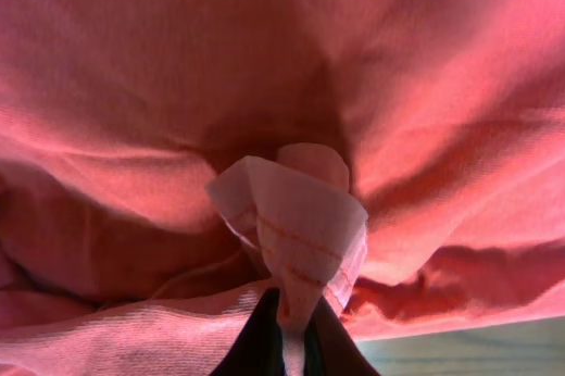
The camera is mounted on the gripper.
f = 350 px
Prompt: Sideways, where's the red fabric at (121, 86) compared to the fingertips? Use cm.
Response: Left by 5.0 cm

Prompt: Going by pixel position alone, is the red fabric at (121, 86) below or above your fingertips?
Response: Above

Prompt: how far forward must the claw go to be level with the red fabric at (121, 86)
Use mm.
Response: ~35 mm

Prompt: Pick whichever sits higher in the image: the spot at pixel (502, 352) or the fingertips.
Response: The fingertips

